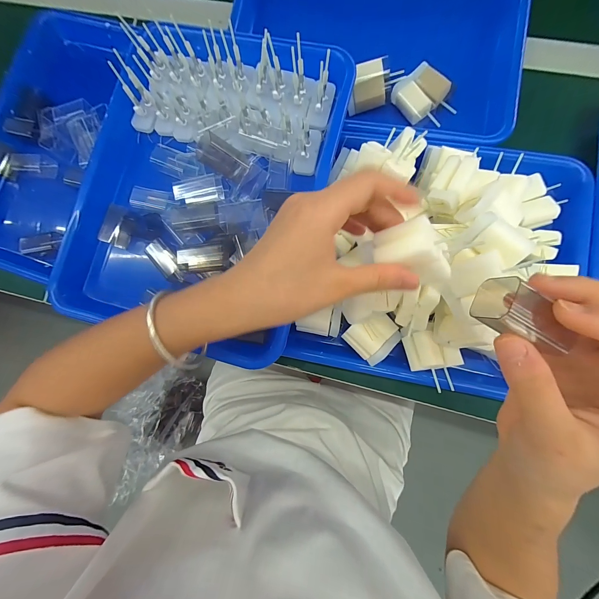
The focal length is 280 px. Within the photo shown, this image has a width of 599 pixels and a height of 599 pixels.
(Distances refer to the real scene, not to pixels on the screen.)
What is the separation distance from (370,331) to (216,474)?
174 millimetres

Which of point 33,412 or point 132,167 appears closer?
point 33,412

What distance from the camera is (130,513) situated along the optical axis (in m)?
0.198

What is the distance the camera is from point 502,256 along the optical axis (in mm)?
203

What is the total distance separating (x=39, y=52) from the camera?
1.206 feet

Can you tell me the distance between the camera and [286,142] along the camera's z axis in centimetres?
28.8

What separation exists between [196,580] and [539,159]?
0.464 m

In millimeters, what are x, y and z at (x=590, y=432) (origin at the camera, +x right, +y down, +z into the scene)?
(137, 63, 132)

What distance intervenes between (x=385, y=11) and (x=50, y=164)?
19.73 inches

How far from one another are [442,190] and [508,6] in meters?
0.272

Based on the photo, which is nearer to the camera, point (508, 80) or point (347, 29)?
point (508, 80)

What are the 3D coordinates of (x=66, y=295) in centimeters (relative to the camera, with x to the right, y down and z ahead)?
(-24.2, -0.4, 28.9)

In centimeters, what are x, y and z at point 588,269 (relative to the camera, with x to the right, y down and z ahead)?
(27.8, -2.9, 27.0)

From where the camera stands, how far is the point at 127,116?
0.310 metres

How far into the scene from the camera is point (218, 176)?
10.96 inches

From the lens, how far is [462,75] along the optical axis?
33.9cm

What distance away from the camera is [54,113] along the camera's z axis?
13.88 inches

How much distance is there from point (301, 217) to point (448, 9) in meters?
0.437

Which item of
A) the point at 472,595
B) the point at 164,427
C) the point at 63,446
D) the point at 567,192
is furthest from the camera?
the point at 164,427

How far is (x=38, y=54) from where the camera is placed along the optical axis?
36.7 centimetres

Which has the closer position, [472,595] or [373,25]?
[472,595]

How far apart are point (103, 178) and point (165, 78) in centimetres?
13.2

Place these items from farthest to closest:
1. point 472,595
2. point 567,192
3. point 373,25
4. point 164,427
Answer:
point 164,427
point 373,25
point 567,192
point 472,595
